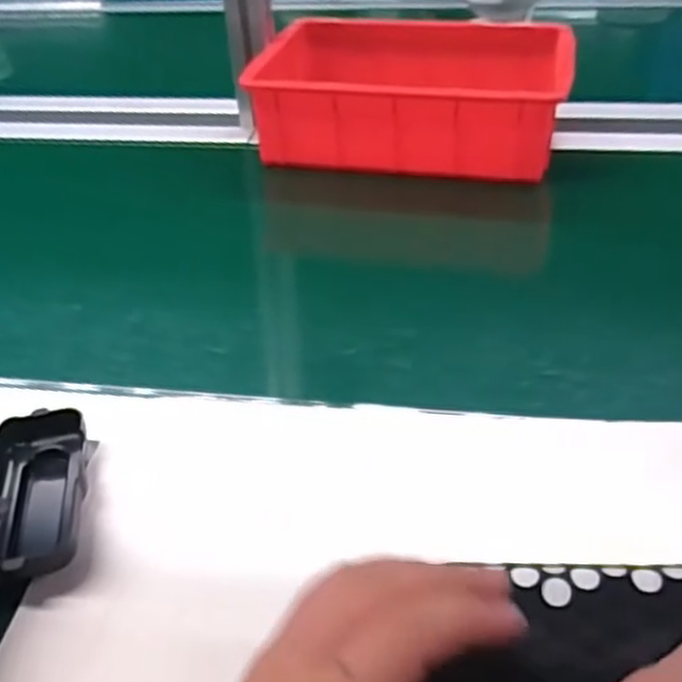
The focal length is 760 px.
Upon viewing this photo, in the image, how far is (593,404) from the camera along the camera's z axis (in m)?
0.46

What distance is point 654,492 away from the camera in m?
0.41

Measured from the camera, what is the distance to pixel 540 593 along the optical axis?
0.27 m

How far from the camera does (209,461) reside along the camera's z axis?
43.7 centimetres

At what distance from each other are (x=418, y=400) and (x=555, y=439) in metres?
0.09

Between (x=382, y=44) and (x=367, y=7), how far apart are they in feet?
1.61

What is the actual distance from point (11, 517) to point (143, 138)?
0.65 m

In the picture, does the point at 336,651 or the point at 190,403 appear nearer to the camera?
the point at 336,651

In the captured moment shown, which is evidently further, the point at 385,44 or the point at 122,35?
the point at 122,35

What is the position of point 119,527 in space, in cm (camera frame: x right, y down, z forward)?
(-11.6, 9.8, 39.4)

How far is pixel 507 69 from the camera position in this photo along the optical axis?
0.80 metres

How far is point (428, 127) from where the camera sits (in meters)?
0.68

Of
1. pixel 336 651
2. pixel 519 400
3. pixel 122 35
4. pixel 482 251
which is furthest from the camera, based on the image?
pixel 122 35

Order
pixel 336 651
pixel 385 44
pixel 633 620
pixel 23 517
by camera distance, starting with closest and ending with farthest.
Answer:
pixel 336 651 → pixel 633 620 → pixel 23 517 → pixel 385 44

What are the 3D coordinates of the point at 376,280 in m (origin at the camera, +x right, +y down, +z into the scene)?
(0.028, -0.048, 0.600)

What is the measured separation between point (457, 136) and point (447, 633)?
0.54 metres

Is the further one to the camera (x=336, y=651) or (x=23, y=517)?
(x=23, y=517)

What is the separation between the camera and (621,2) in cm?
119.1

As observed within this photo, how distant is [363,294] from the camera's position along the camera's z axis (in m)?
0.57

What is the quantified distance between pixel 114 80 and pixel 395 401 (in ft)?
3.97

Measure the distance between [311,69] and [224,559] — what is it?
62.6cm

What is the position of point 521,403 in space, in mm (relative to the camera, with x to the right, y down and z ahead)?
(110, 38, 463)

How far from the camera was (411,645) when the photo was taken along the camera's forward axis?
0.673ft
